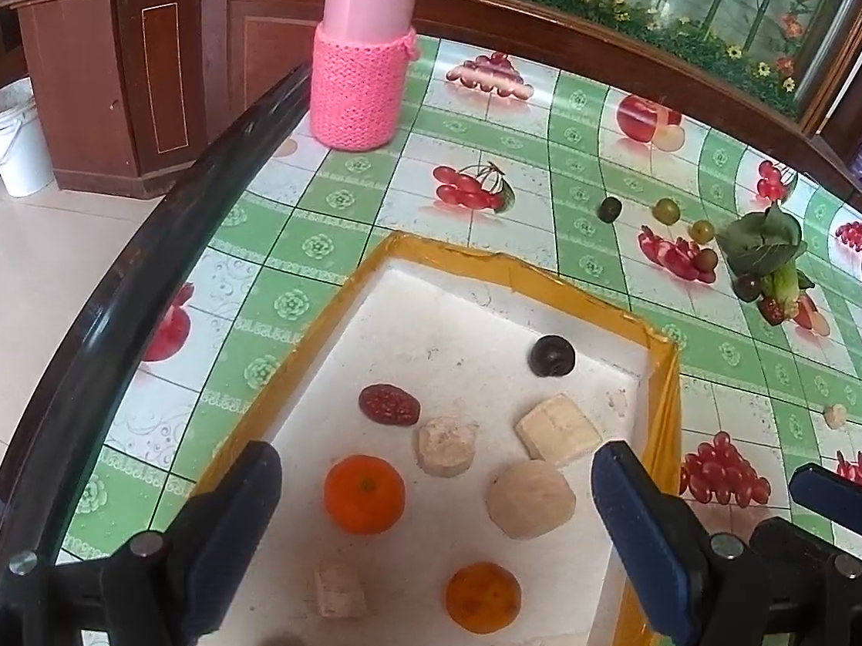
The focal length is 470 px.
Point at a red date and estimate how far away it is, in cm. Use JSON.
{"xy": [388, 405], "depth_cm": 22.8}
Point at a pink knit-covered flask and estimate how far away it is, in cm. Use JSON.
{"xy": [362, 40], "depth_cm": 29.6}
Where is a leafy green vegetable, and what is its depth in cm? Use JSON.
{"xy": [760, 242], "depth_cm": 37.8}
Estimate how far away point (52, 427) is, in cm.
18.0
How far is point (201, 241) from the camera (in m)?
0.28
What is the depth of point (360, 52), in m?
0.30
